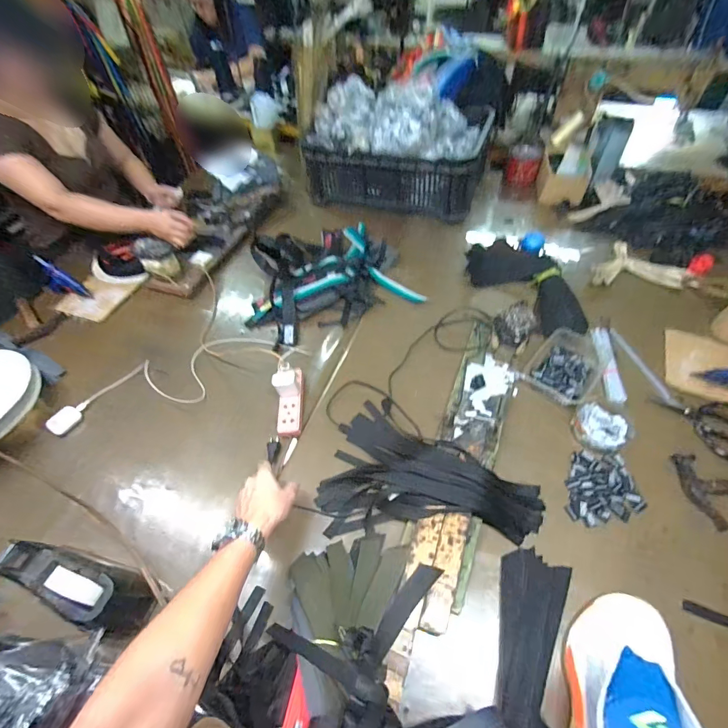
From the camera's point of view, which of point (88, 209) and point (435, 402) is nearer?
point (435, 402)

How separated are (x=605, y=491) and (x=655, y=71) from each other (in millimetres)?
1465

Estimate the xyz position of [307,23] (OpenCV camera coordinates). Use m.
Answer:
(-0.145, -0.879, 0.971)

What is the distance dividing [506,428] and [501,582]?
0.26 meters

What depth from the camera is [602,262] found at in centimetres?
96.3

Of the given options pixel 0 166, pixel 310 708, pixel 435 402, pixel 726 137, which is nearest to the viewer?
pixel 310 708

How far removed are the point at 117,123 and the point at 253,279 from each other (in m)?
1.10

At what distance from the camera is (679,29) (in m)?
1.78

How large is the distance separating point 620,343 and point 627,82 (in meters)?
1.10

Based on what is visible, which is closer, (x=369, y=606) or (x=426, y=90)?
(x=369, y=606)

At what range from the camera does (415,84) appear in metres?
1.04

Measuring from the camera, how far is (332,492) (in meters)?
0.64

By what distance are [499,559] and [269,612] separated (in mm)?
353

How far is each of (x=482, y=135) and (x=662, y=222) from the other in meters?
0.54

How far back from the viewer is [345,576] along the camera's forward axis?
1.759 feet

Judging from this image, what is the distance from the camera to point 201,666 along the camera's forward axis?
1.086ft

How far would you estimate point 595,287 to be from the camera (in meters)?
0.91

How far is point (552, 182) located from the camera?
113.7 centimetres

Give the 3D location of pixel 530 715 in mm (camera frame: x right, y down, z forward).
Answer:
(203, 430, 459)

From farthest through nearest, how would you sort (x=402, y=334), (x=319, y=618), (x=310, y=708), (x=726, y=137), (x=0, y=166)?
(x=726, y=137)
(x=0, y=166)
(x=402, y=334)
(x=319, y=618)
(x=310, y=708)

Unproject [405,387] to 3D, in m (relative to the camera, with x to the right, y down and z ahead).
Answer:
(0.087, 0.049, 0.781)

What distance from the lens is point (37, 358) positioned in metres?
0.77
